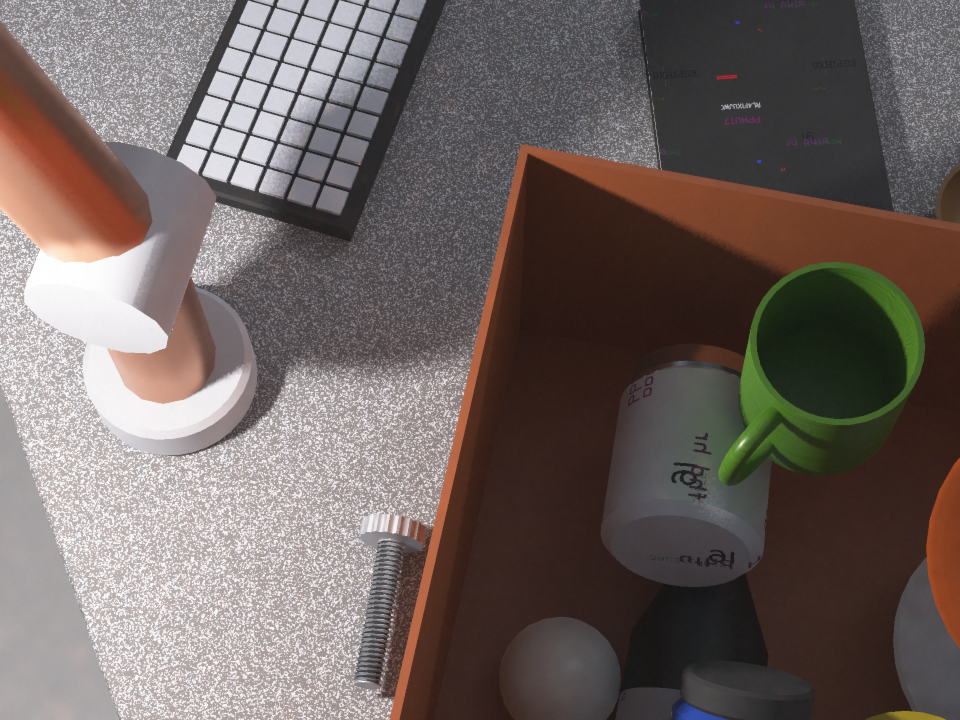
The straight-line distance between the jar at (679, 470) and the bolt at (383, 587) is 199 millimeters.
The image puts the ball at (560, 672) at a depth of 950 millimeters.
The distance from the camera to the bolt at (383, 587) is 1014 millimeters.
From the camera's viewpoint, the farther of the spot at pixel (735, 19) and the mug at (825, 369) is the spot at pixel (735, 19).
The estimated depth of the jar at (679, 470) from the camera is 913 millimeters.
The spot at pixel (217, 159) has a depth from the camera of 1132 millimeters.
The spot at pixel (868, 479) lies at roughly 1063 millimeters from the camera.
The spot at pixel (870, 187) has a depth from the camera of 1128 millimeters.
